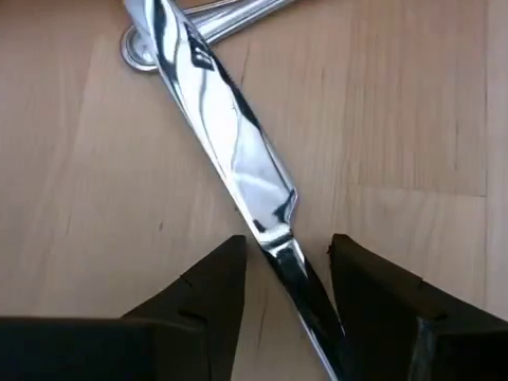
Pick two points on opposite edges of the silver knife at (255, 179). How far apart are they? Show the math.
Physical span ≈ 1.7 cm
Edge pixels: (230, 194), (282, 165)
Span in pixels = √((282 − 230)² + (194 − 165)²) = 60 px
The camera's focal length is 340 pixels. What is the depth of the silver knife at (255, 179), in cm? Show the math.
Depth = focal length × physical span ÷ span in pixels = 340 × 1.7 ÷ 60 = 9.6 cm
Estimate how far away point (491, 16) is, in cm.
10.9
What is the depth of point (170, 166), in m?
0.106
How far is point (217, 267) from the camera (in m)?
0.081
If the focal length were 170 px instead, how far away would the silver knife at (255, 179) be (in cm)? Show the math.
Depth = focal length × physical span ÷ span in pixels = 170 × 1.7 ÷ 60 = 4.8 cm
